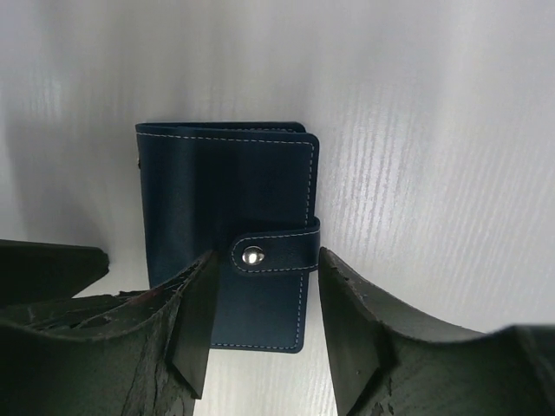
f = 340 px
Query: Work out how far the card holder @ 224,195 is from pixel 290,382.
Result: 4.7 inches
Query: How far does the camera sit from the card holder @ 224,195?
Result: 5.8 inches
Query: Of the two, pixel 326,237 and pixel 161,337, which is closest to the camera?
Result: pixel 161,337
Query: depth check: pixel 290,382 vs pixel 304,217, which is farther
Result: pixel 290,382
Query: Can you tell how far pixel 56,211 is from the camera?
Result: 6.5 inches
